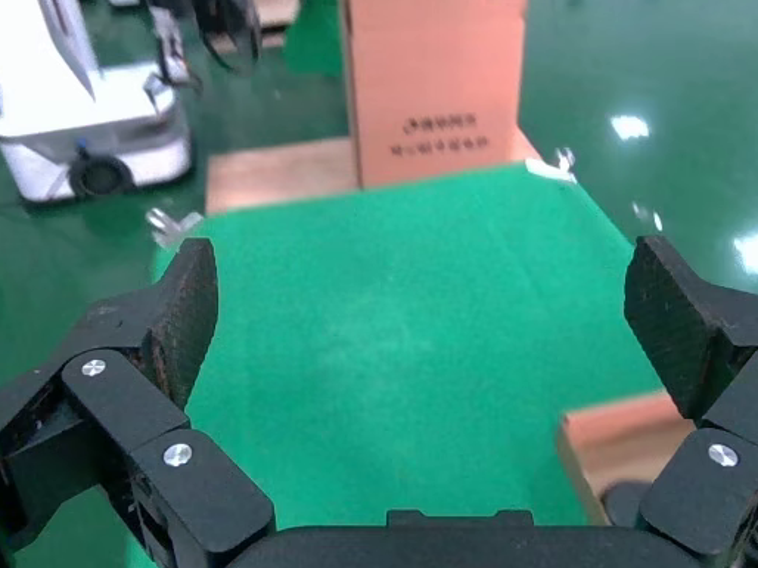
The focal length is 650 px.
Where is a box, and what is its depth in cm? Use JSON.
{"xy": [429, 25], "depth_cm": 140.0}
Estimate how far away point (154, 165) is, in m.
2.093
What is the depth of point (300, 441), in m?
0.601
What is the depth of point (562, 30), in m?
2.703
